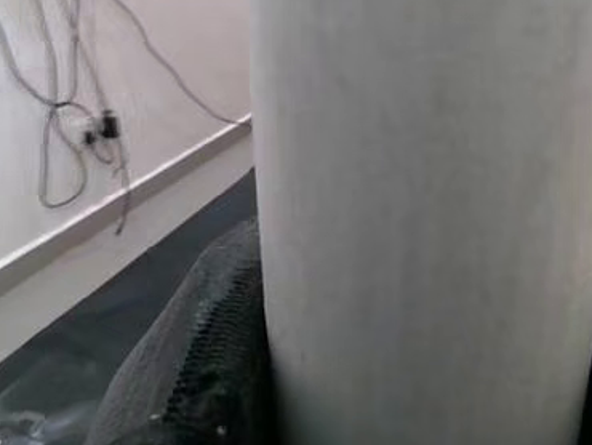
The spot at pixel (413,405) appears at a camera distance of 0.061 m.
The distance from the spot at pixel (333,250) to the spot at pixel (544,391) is 0.024 m.
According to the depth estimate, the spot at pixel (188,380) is 0.065 m from the camera.
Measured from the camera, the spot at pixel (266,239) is 0.065 m away.
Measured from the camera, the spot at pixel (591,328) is 0.063 m away.
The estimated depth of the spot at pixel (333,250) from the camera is 0.058 m.
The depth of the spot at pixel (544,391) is 0.061 m.
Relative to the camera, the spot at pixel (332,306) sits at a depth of 0.060 m.
